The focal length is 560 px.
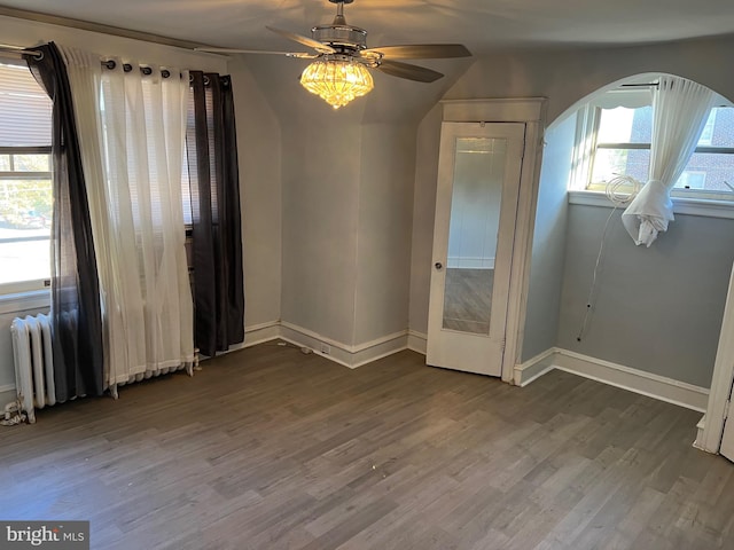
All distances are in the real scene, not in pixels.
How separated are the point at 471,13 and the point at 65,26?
2.48 meters

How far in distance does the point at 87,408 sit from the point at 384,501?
7.13 ft

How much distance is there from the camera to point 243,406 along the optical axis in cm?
390

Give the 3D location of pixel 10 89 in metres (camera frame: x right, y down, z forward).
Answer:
(-2.14, -1.11, 3.35)

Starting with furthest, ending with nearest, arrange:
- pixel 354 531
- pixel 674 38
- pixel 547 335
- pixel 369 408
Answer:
pixel 547 335 → pixel 369 408 → pixel 674 38 → pixel 354 531

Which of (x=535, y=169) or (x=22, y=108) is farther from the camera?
(x=535, y=169)

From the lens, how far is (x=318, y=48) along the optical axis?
2.24 metres

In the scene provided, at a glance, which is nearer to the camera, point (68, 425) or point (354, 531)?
point (354, 531)

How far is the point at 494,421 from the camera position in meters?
3.81

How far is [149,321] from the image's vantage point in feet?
13.4

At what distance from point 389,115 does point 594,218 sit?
71.4 inches

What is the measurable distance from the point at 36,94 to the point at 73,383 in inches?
73.5

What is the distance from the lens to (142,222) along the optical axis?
154 inches

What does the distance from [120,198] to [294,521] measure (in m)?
2.40

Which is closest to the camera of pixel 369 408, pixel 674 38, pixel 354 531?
pixel 354 531

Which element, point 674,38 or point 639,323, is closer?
point 674,38

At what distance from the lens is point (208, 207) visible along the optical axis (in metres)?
4.24

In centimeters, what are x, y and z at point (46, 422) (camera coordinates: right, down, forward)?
(-205, 94, 357)

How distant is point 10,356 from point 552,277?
3955 millimetres

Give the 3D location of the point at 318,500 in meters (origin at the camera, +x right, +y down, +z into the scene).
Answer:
(-0.25, 1.18, 2.92)

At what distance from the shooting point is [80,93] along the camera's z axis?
11.4 ft

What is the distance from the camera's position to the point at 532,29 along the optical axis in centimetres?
309

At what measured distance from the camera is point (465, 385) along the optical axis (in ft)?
14.3
